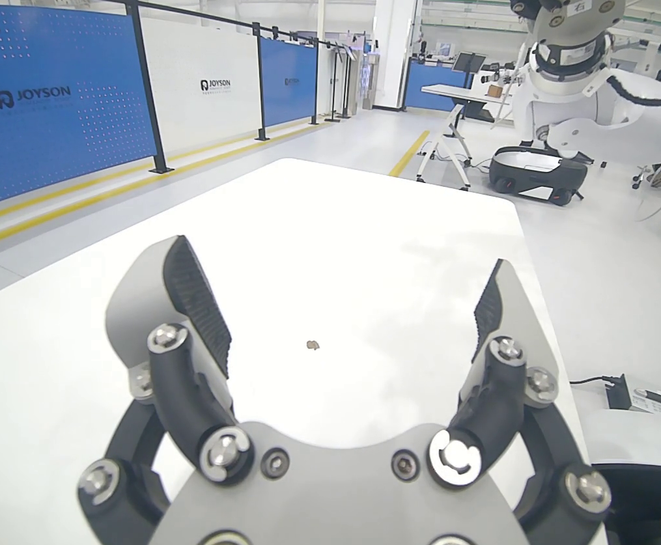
In terms of distance to the camera, which is greater: point <499, 325> or point <103, 202>? Answer in JSON. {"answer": "point <103, 202>"}
How much greater is the camera distance to point <165, 109> than to point <322, 197> (centimeters)? Answer in JSON. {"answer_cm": 169}
Which is nearer to the camera, would you say: point <549, 264> or point <559, 425>? Answer in JSON. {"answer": "point <559, 425>"}
What's the depth of point <40, 63> in this frame (centimeters)? Answer in JSON. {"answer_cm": 152}
